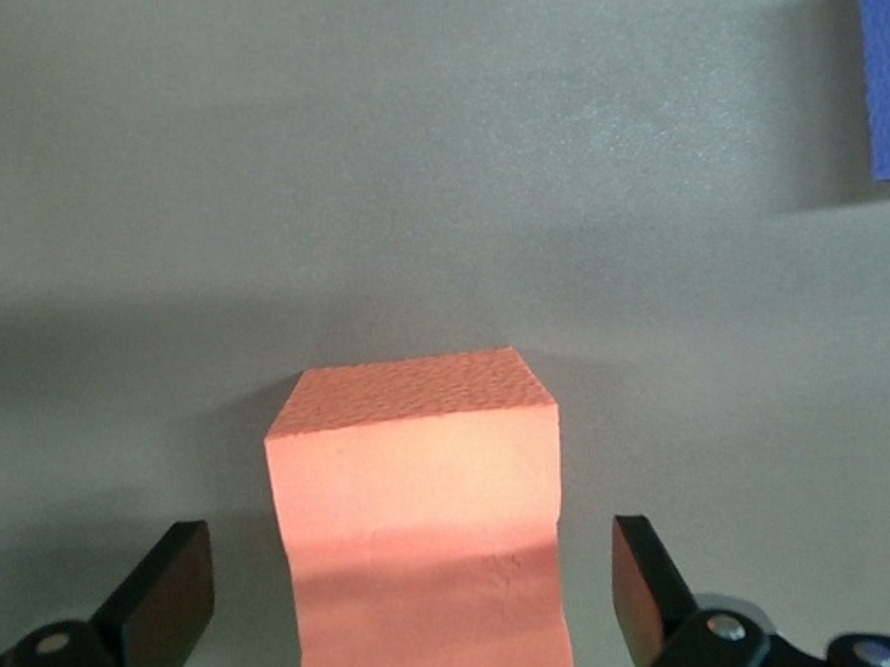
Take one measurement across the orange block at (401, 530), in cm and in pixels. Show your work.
Actual size ≈ 5.7 cm
Endpoints: (285, 543), (558, 513)
Apparent size = √((558 - 285)² + (543 - 513)²) = 275 px
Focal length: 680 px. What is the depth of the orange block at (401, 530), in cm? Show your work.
Distance from the camera = focal length · actual size / apparent size = 680 · 5.7 / 275 = 14.1 cm
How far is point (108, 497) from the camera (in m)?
0.196
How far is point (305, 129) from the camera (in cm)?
19.1
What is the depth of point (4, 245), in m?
0.188
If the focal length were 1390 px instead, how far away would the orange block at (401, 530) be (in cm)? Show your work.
Distance from the camera = focal length · actual size / apparent size = 1390 · 5.7 / 275 = 28.8 cm
